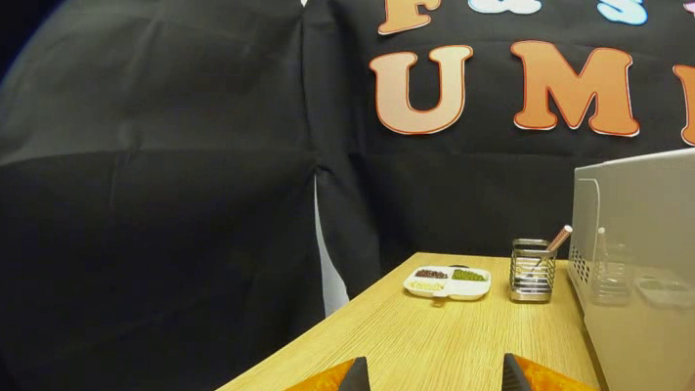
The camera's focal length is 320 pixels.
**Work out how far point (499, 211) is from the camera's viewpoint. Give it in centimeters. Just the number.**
81.2

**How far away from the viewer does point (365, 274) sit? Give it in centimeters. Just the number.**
107.6

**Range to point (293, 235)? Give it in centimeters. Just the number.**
94.0

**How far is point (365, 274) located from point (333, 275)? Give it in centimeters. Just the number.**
11.2

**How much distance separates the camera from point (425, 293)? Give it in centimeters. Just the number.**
51.0

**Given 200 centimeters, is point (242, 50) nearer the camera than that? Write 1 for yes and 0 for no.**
1

